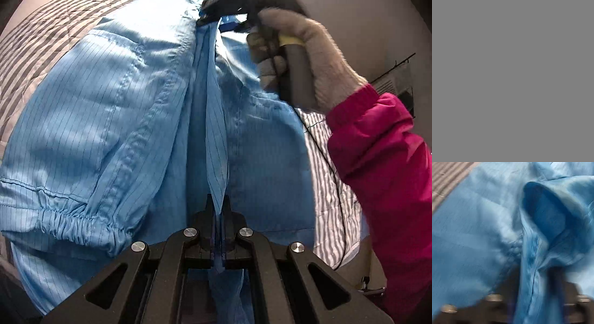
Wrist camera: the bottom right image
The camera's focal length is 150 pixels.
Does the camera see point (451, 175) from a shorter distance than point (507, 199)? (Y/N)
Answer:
N
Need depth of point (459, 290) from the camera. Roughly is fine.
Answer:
About 134 mm.
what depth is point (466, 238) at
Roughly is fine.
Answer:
The camera is 159 mm from point (466, 238).
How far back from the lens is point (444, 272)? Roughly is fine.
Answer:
147 mm.
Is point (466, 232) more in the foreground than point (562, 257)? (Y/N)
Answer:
N
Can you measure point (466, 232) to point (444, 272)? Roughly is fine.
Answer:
Looks like 50 mm.
